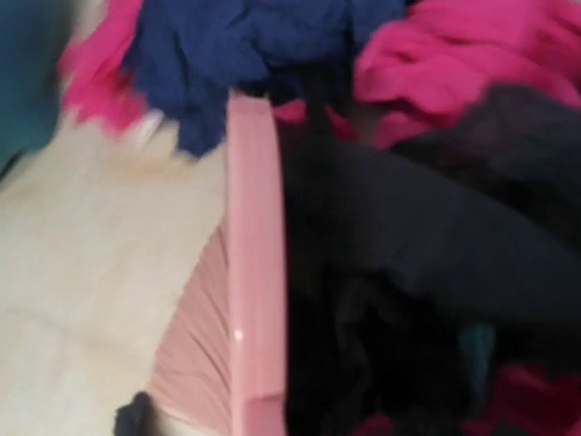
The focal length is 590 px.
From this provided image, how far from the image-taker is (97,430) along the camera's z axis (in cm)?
23.6

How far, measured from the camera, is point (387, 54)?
0.171m

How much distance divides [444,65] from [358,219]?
0.054 m

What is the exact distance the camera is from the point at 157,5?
20.7cm

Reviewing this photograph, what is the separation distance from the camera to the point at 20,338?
0.277 metres

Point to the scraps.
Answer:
(452,251)

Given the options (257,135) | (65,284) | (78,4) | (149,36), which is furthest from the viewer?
(78,4)

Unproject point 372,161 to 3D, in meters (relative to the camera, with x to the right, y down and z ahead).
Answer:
(0.019, -0.013, 0.140)

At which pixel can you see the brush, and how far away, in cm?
(257, 321), 10.8 cm

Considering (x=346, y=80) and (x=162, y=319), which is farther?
(x=162, y=319)

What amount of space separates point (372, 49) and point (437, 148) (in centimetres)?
4.4

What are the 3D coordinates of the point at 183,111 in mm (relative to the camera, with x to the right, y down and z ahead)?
(-41, -41, 222)

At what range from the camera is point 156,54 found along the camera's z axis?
0.216 meters

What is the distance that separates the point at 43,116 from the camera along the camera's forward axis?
28.3cm

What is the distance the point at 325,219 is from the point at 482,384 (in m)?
0.053

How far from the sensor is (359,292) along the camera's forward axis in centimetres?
13.5

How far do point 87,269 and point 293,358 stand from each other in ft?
0.511

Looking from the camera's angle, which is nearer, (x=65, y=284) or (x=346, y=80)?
(x=346, y=80)

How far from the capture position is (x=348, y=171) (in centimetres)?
14.1
